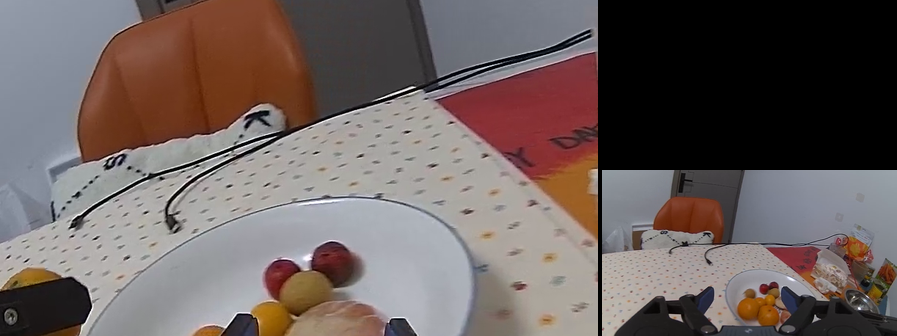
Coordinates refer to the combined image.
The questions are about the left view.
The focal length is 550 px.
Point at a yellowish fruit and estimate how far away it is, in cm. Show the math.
Position in the image: (304, 290)
Endpoints: (280, 302), (328, 280)
Apparent size = √((328 - 280)² + (302 - 280)²) = 53 px
True size ≈ 2.8 cm
Depth = focal length · true size / apparent size = 550 · 2.8 / 53 = 29.1 cm
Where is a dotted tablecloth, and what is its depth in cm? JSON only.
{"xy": [523, 241], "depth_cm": 30.2}
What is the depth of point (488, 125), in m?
0.47
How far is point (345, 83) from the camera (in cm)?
182.3
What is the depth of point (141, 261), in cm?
42.5
